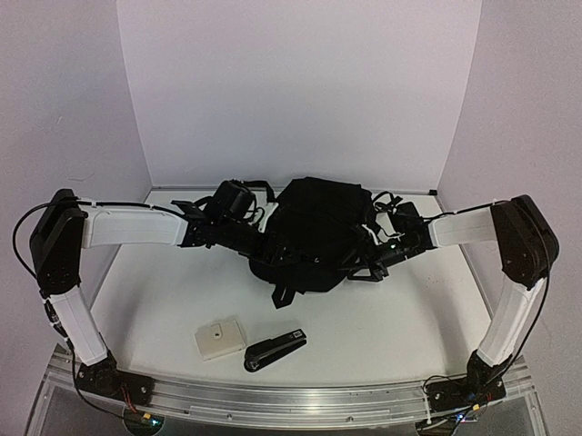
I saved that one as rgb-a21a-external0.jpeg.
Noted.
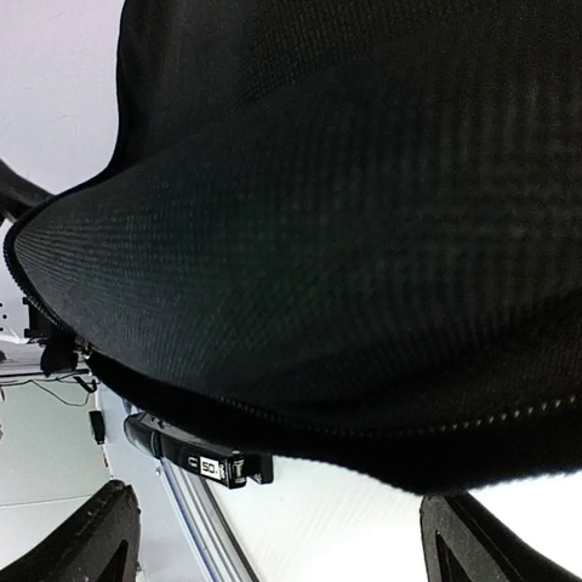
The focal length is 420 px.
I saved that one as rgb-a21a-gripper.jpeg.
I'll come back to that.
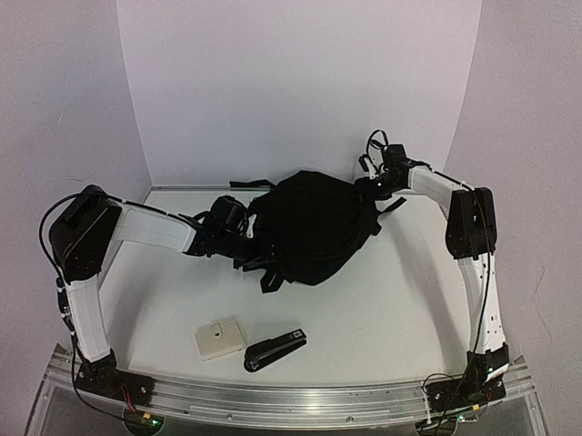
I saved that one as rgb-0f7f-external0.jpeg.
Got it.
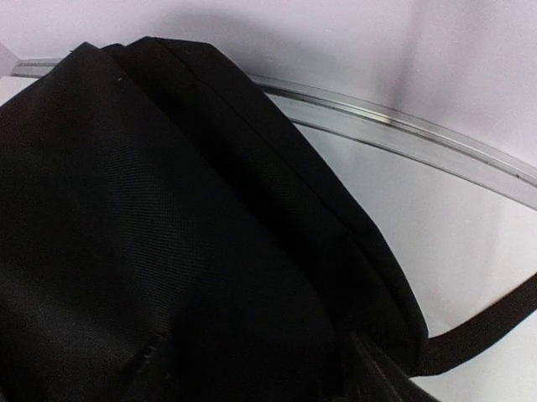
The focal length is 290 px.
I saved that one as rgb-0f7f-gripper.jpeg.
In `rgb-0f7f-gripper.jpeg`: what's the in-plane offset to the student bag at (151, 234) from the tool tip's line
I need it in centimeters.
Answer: left: 4.5 cm, then up: 2.9 cm
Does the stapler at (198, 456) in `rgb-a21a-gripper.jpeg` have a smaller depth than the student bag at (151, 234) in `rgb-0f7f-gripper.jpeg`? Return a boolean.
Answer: false
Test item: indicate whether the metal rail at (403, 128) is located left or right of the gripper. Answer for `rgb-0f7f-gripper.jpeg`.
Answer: right
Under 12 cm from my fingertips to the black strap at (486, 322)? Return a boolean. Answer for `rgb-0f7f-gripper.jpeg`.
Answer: false
